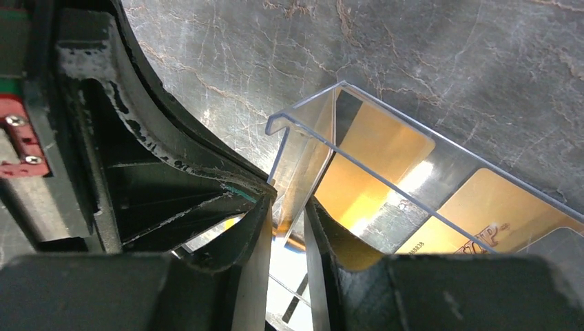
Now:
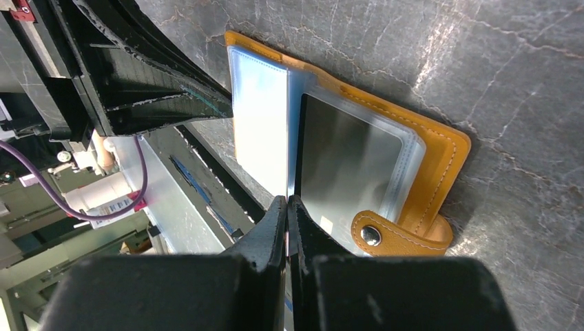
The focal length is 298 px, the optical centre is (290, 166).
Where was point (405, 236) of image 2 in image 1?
out of view
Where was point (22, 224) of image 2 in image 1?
out of view
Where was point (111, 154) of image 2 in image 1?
out of view
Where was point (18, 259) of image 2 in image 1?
out of view
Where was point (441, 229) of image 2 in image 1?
out of view
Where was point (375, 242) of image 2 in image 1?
out of view
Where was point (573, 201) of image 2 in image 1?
out of view
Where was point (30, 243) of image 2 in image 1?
out of view
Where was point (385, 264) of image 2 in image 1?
on the gripper
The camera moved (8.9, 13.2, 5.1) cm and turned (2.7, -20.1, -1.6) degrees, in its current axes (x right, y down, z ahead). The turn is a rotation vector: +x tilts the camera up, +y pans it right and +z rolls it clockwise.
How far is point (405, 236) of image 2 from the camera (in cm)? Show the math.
Same point in image 1: out of view, so can't triangulate
Estimated depth ≈ 12.5 cm
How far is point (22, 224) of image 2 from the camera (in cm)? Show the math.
Same point in image 1: out of view, so can't triangulate
Estimated depth ≈ 472.2 cm
